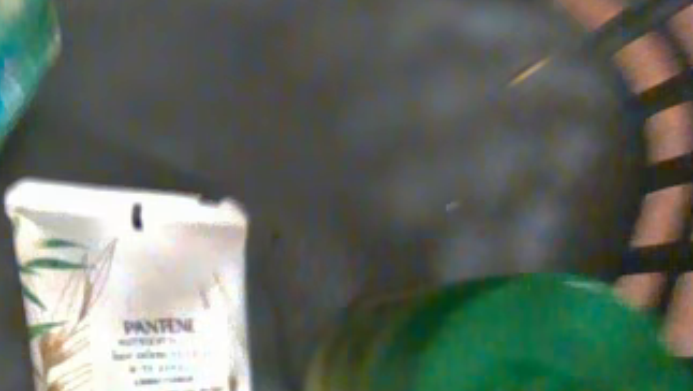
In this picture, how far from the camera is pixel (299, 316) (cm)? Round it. 22 cm.
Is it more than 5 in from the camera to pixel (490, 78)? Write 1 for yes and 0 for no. 1
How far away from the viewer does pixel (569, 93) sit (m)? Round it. 0.27 m.
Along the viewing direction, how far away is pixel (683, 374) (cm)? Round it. 16 cm.
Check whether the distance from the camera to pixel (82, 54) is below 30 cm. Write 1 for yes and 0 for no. 1
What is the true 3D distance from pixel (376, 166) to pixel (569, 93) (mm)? 78 mm.
